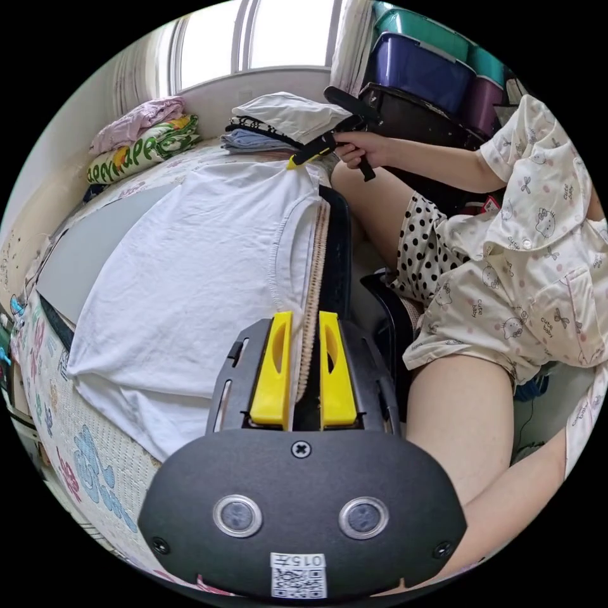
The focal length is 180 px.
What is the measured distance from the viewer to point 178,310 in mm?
236

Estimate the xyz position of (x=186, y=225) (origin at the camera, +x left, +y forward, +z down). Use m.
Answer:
(0.279, 0.334, -0.199)

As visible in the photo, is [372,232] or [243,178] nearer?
[243,178]

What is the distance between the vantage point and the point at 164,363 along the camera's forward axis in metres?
0.19

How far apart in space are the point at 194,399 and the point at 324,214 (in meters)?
0.46

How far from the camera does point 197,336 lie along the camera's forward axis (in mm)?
220

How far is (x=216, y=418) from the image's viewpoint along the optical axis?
6.1 centimetres

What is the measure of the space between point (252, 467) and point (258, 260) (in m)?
0.29

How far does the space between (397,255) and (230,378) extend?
598mm

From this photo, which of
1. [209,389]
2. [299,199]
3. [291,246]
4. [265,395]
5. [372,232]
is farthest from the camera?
[372,232]

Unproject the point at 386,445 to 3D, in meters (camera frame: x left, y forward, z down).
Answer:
(-0.027, 0.046, 0.045)

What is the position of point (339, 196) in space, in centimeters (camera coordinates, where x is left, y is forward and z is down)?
(-10.8, 49.2, -36.2)

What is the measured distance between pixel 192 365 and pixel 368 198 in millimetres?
658

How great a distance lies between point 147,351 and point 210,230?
0.27 metres

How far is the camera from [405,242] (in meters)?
0.47

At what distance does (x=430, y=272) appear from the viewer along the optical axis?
1.375ft

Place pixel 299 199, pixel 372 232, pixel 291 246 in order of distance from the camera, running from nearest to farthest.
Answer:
pixel 291 246 < pixel 299 199 < pixel 372 232

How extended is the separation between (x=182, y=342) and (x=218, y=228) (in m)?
0.25

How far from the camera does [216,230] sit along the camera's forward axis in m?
0.33

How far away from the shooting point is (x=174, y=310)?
0.23m

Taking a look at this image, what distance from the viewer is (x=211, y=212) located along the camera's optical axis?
35.6cm

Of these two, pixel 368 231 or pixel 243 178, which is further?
pixel 368 231

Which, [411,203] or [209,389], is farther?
[411,203]
